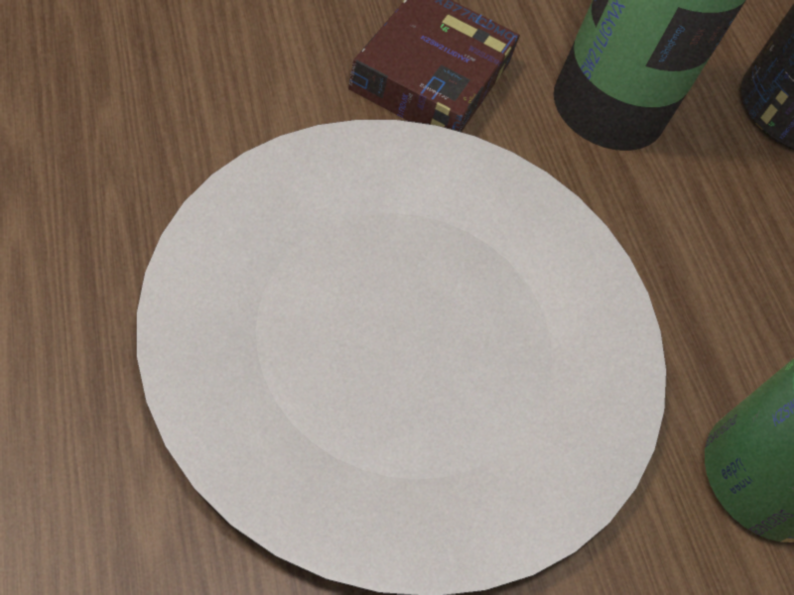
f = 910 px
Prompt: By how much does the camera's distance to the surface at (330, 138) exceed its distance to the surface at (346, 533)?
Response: 111 millimeters behind.

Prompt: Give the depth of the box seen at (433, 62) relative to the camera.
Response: Estimated at 543 millimeters.

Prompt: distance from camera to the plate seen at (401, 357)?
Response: About 462 millimeters.

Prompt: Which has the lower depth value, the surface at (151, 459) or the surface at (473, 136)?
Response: The closer one is the surface at (151, 459).

